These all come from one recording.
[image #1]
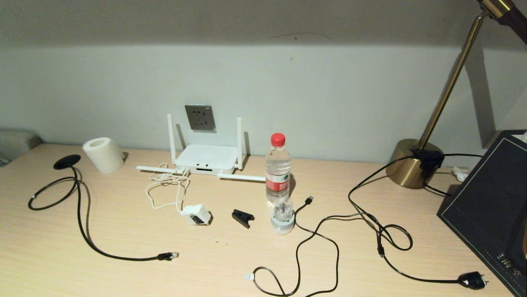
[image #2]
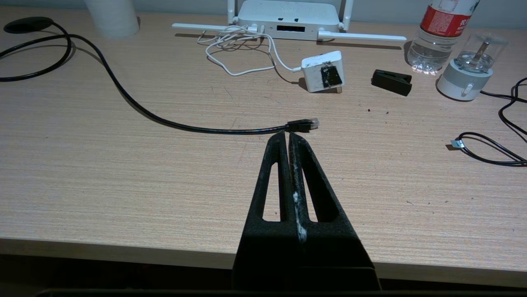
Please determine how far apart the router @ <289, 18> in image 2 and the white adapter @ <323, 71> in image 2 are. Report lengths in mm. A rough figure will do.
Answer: About 237 mm
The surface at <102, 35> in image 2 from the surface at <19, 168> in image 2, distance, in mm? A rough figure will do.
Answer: About 388 mm
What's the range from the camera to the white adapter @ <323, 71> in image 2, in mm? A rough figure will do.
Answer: About 424 mm
